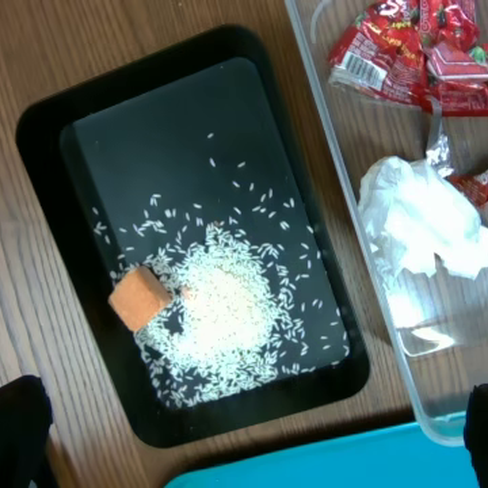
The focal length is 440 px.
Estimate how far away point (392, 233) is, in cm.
26.7
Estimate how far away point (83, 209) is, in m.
0.348
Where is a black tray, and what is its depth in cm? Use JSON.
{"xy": [99, 126], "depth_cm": 33.7}
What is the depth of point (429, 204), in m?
0.270
